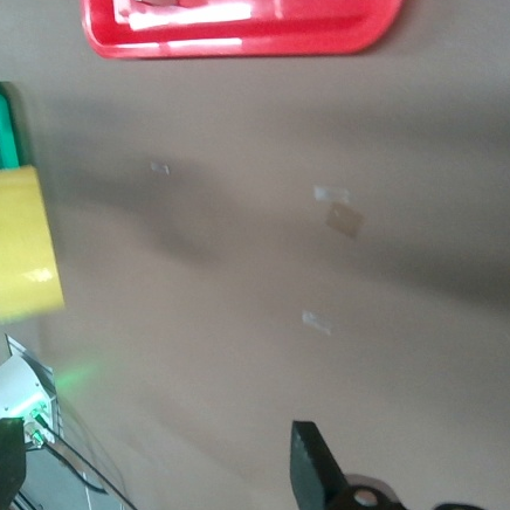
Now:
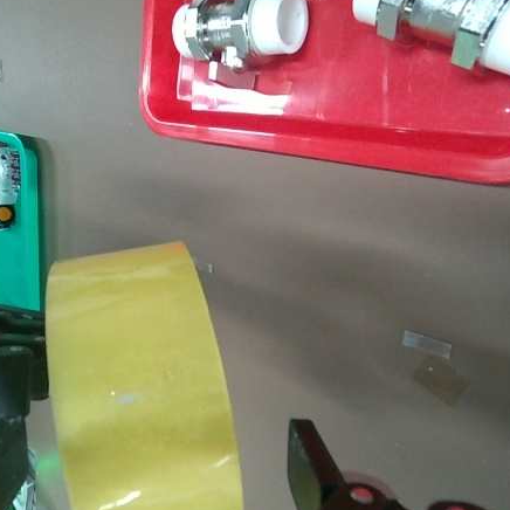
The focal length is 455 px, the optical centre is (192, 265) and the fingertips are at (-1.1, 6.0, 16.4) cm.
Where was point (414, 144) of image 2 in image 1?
[297, 30]
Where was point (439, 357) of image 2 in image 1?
[341, 202]
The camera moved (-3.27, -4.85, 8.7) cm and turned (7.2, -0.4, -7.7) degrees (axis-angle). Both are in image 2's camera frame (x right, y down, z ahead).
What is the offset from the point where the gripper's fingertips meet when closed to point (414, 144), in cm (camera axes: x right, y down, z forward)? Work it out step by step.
Match in image 1: (297, 30)
Lens distortion: small
Corrected for the turn = (297, 30) rotated by (-7.2, 0.4, 7.7) degrees = (320, 113)
Disparity in x = 320 - 414 = -94 px
Pixels from centre = 320 - 192 = 128 px
Depth = (focal length × move right - pixels from centre × move ahead) / disparity = (455 × (-3.27) - 128 × 8.7) / (-94) = (-1487.85 - 1113.6) / (-94) = -2601.45 / (-94) = 27.7 cm
Right of the camera ≈ 13.7 cm
Down from the camera ≈ -7.4 cm
Offset = (right, down, depth) - fingertips = (13.7, -7.4, 27.7) - (-1.1, 6.0, 16.4) = (14.8, -13.4, 11.3) cm
Would closing now pinch that exact spot? no
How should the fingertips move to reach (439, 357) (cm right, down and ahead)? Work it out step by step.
Match in image 1: (341, 202)
Lens distortion: small
Corrected for the turn = (341, 202) rotated by (-7.2, 0.4, 7.7) degrees = (347, 280)
Disparity in x = 347 - 439 = -92 px
Pixels from centre = 347 - 192 = 155 px
Depth = (focal length × move right - pixels from centre × move ahead) / disparity = (455 × (-3.27) - 155 × 8.7) / (-92) = (-1487.85 - 1348.5) / (-92) = -2836.35 / (-92) = 30.8 cm
Right of the camera ≈ 16.9 cm
Down from the camera ≈ 6.3 cm
Offset = (right, down, depth) - fingertips = (16.9, 6.3, 30.8) - (-1.1, 6.0, 16.4) = (18.0, 0.3, 14.4) cm
Would closing now pinch that exact spot? no
